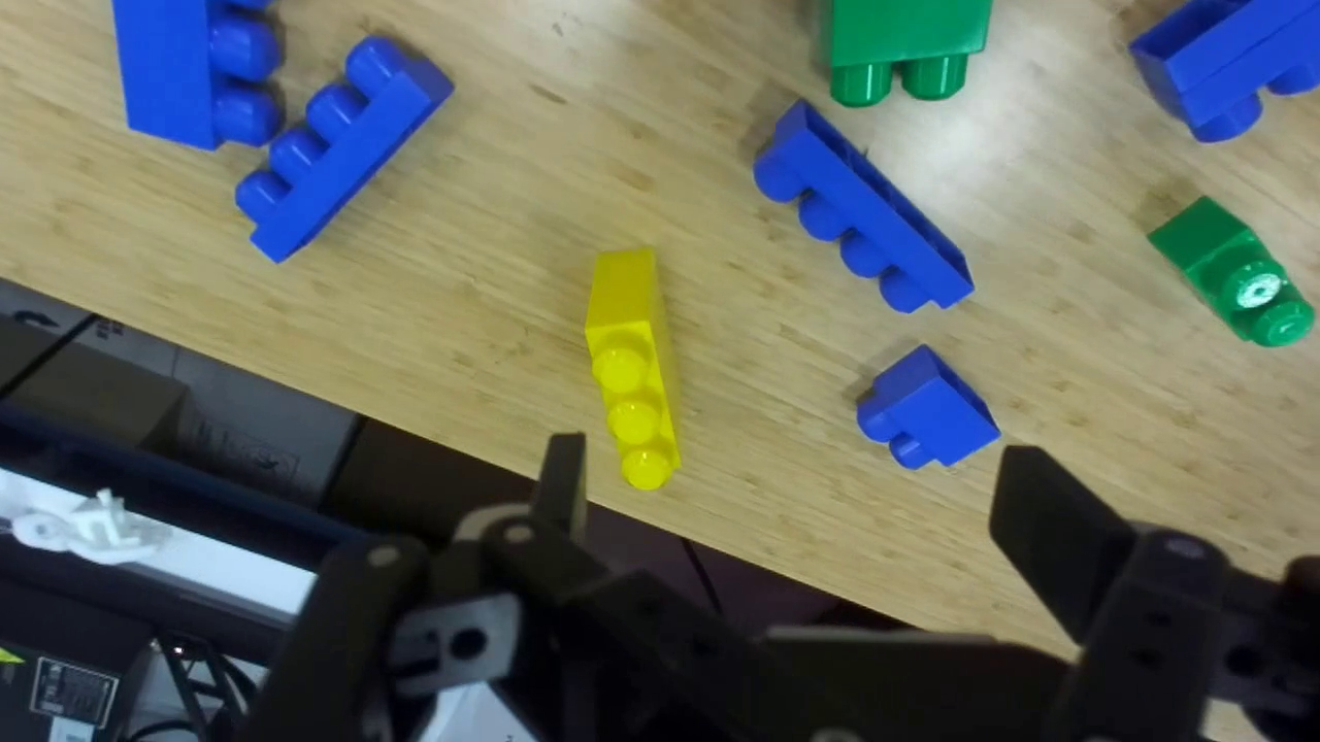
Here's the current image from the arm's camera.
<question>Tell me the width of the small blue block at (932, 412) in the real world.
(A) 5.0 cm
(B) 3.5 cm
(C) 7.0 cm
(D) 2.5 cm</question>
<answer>C</answer>
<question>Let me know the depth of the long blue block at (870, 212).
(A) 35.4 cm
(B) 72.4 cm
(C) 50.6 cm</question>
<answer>A</answer>
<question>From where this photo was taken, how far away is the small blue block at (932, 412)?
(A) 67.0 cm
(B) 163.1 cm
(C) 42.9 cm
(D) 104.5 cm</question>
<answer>C</answer>
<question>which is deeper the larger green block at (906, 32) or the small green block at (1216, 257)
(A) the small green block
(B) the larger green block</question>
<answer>A</answer>
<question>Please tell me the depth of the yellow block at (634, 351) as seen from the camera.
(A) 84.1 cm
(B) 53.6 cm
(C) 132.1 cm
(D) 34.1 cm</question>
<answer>D</answer>
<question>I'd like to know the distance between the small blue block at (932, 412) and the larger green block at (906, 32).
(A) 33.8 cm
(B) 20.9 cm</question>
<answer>B</answer>
